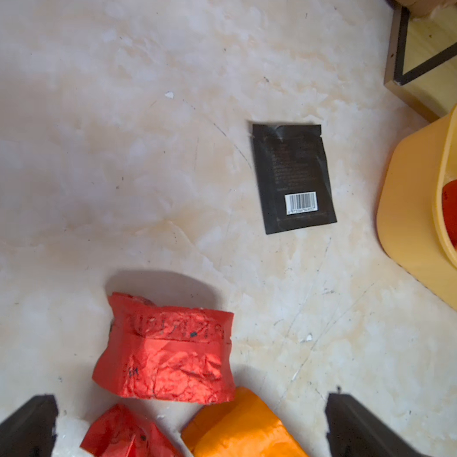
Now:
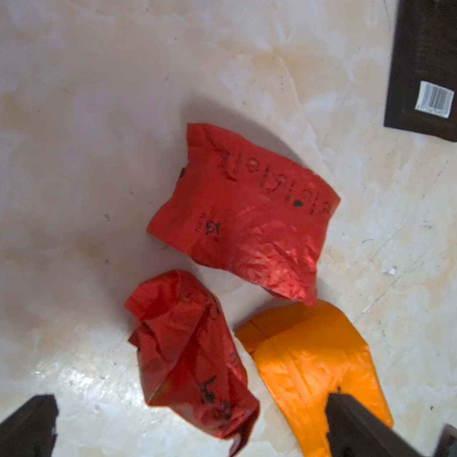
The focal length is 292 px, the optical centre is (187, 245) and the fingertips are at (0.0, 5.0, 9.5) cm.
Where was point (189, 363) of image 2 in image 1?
out of view
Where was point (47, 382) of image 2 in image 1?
out of view
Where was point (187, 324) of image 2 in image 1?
out of view
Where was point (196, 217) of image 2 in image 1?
[120, 367]
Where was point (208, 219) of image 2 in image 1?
[129, 366]
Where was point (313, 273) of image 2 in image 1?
[219, 378]
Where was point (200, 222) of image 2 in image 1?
[124, 370]
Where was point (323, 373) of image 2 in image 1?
[251, 452]
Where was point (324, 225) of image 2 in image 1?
[222, 340]
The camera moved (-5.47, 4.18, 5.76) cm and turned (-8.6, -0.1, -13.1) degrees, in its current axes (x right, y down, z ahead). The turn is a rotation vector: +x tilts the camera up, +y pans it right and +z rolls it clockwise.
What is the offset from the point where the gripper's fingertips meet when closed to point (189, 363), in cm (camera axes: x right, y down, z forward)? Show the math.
In image 1: out of view, so can't triangulate
Depth ≈ 10.7 cm
Right of the camera ≈ 0.0 cm
Down from the camera ≈ 4.1 cm
From the fingertips = (right, down, depth) - fingertips = (0.0, 4.1, 10.7) - (0.0, 5.0, 9.5) = (0.0, -0.9, 1.2) cm
If I closed now, would that point be between the fingertips? maybe
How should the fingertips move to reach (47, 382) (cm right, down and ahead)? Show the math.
In image 1: out of view, so can't triangulate
Depth ≈ 13.0 cm
Right of the camera ≈ -6.2 cm
Down from the camera ≈ 5.7 cm
From the fingertips = (right, down, depth) - fingertips = (-6.2, 5.7, 13.0) - (0.0, 5.0, 9.5) = (-6.2, 0.7, 3.5) cm
If I closed now, would that point be between the fingertips? no
